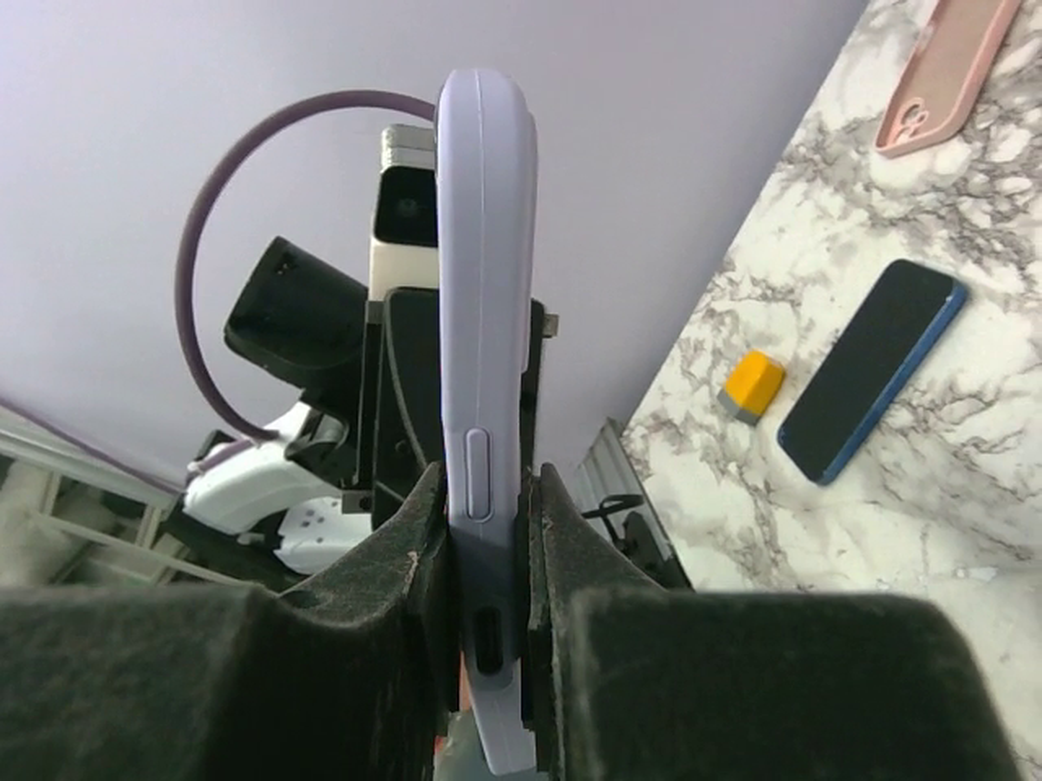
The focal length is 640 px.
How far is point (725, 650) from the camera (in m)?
0.03
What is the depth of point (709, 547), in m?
0.50
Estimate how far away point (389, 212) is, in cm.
24.9
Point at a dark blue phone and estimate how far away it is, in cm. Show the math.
Pixel: (914, 301)
Edges: (798, 466), (934, 272)
Size in pixels = sqrt((934 - 798)^2 + (466 - 272)^2) = 237 px
Real size: about 14.4 cm
Depth = focal length * real size / size in pixels = 640 * 14.4 / 237 = 38.9 cm
